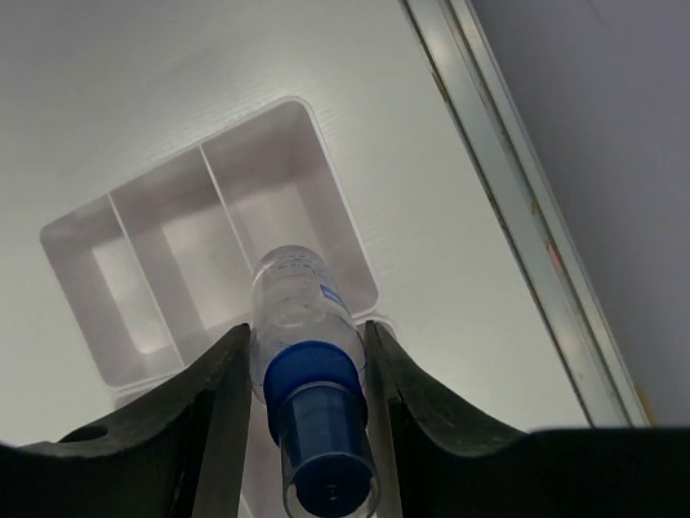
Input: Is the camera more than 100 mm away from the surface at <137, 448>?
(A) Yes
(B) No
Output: B
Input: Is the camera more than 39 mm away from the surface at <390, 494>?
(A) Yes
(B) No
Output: A
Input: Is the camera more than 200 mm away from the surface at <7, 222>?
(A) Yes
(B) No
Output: A
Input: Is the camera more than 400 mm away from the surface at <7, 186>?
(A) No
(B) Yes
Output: A
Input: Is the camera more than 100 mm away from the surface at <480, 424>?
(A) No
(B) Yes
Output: A
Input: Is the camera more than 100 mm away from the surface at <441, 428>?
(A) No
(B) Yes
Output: A
